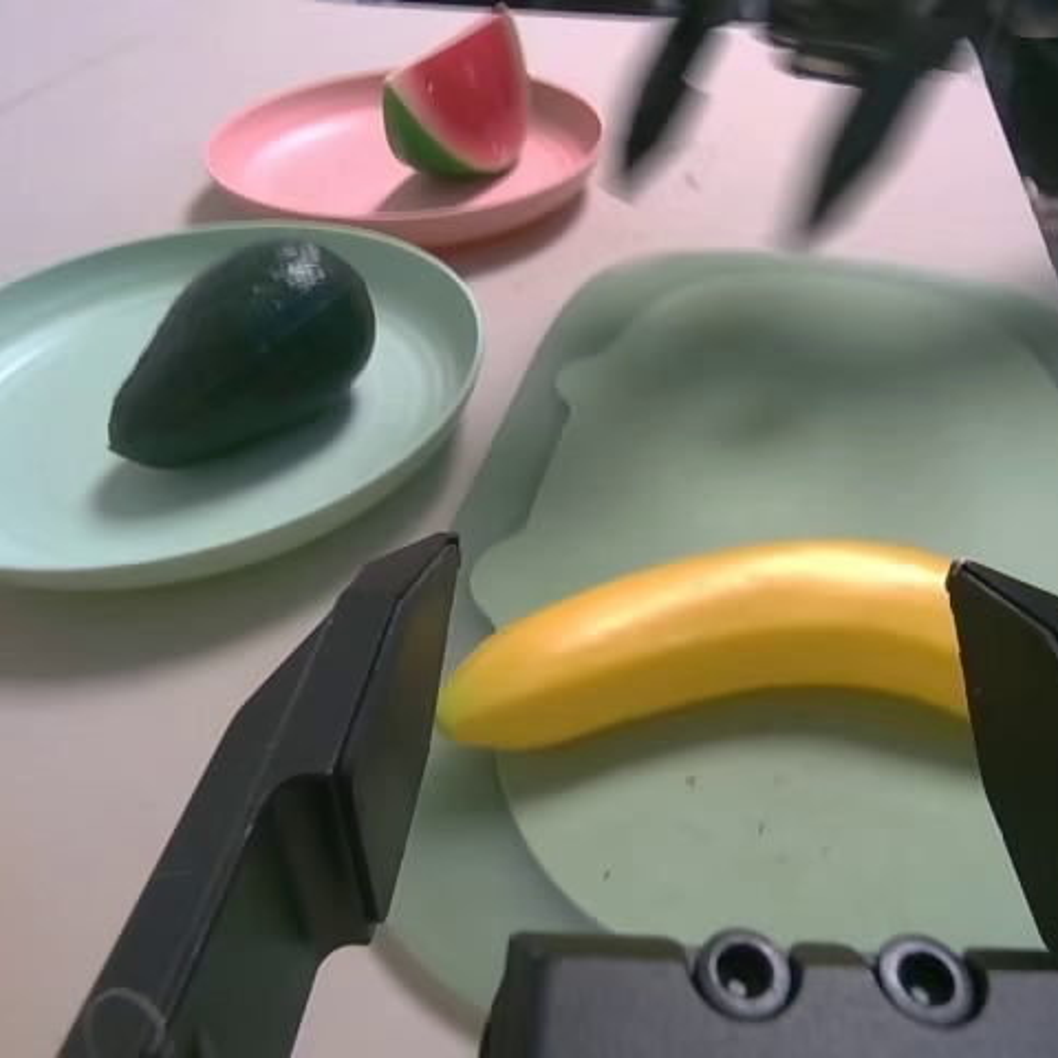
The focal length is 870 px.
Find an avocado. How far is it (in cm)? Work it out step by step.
Position in the image: (263, 347)
Opposite edges: (116, 400), (369, 296)
Apparent size = sqrt((369 - 116)^2 + (400 - 296)^2) = 274 px
Actual size ≈ 8.2 cm
Depth = focal length * actual size / apparent size = 870 * 8.2 / 274 = 26.0 cm
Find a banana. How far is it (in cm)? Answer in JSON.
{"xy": [668, 638], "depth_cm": 20.3}
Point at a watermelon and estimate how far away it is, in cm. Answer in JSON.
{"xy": [459, 104], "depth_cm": 40.0}
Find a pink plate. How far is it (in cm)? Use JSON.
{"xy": [307, 153], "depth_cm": 46.2}
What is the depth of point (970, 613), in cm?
11.8
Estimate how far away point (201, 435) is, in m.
0.267
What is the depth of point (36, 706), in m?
0.229
